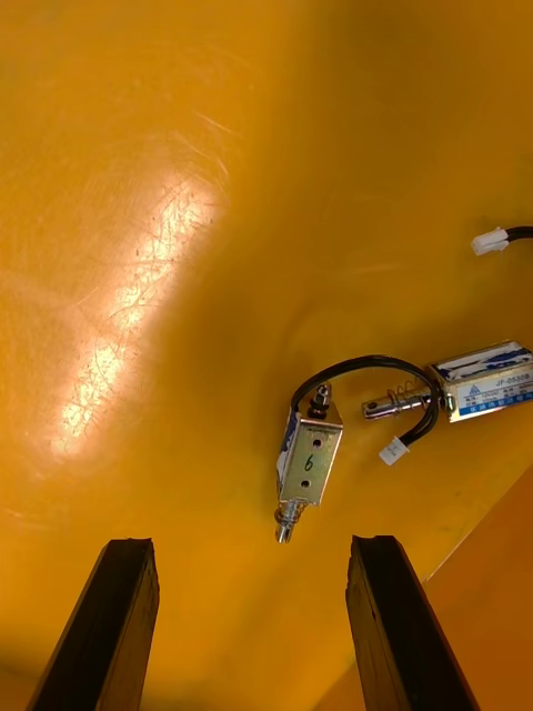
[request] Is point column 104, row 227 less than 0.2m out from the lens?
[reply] yes
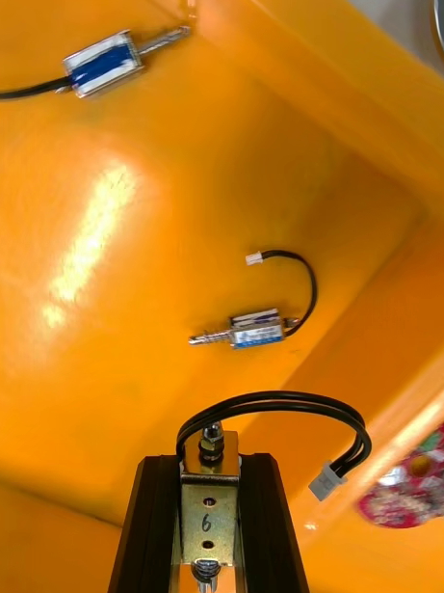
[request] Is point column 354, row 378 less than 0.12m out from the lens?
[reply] no
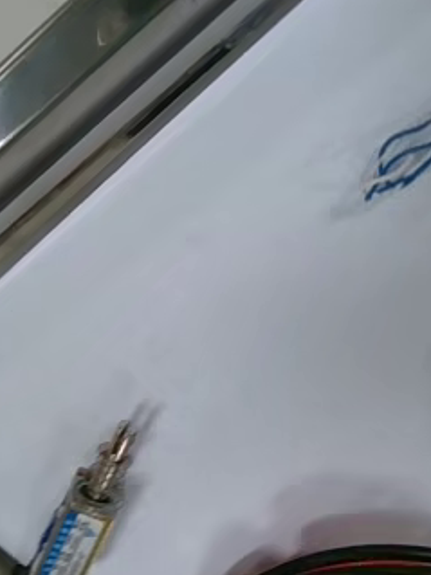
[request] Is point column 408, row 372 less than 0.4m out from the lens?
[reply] yes
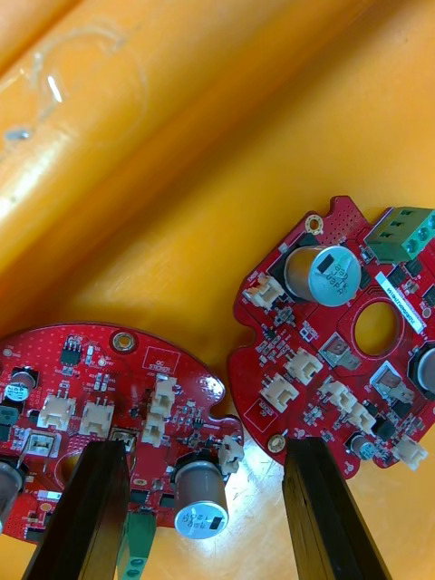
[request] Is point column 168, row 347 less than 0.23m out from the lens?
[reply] yes
